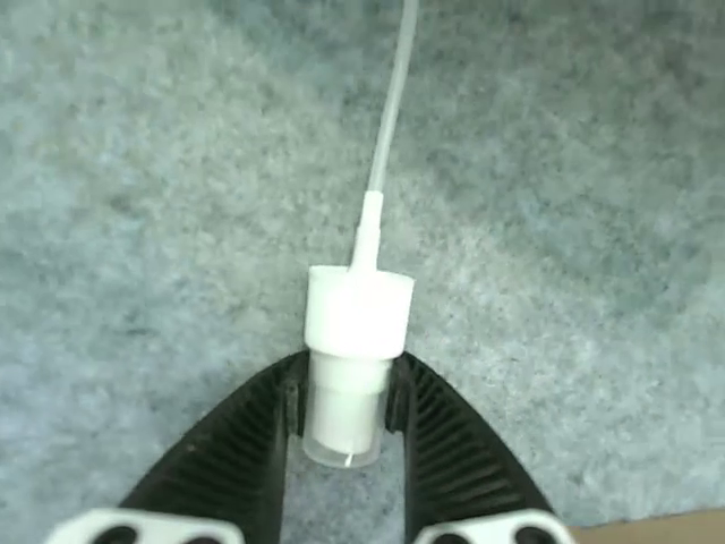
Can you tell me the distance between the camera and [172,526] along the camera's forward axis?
72 millimetres

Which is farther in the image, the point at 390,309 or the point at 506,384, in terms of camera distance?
the point at 506,384

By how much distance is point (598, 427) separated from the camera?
0.135 m

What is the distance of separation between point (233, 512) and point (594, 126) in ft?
0.397

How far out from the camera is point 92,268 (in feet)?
0.382

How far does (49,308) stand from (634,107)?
15.1cm

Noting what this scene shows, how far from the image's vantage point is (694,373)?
13.8 cm

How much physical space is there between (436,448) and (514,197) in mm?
67

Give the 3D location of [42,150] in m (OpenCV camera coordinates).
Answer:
(-0.075, -0.027, 0.114)

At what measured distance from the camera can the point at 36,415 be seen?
115mm

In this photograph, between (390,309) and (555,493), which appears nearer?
(390,309)

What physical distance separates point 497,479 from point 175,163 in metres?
0.095

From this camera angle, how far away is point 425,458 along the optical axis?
92mm

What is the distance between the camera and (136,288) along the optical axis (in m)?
0.118

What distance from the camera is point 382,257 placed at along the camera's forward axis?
0.412ft

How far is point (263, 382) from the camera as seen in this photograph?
0.358ft

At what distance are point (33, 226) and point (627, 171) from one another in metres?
0.145

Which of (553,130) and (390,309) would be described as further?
(553,130)

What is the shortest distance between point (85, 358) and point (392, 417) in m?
0.071

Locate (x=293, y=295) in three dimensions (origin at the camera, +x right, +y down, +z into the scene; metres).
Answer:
(-0.020, 0.005, 0.123)

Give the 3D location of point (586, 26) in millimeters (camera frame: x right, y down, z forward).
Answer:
(54, -63, 132)
